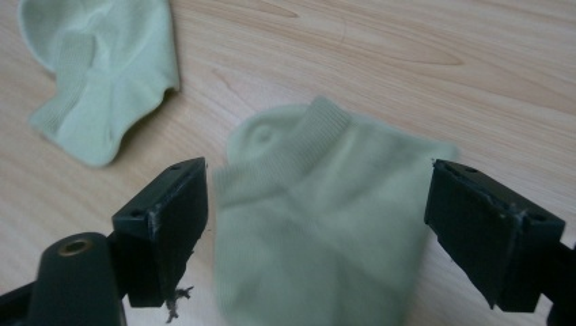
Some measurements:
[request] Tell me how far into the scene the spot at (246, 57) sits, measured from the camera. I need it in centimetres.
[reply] About 17.5 cm.
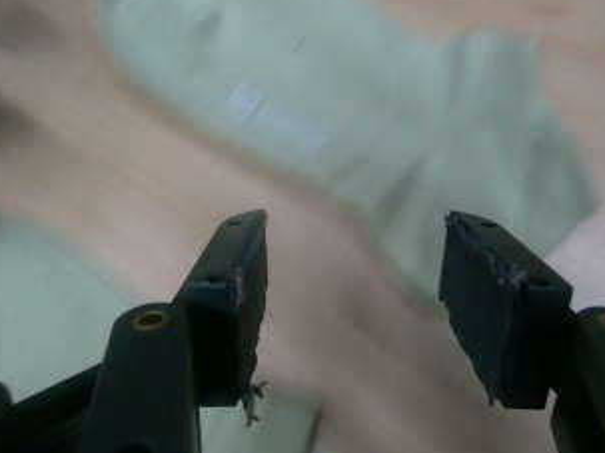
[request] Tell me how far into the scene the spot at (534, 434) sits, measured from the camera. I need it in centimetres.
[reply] About 12.7 cm.
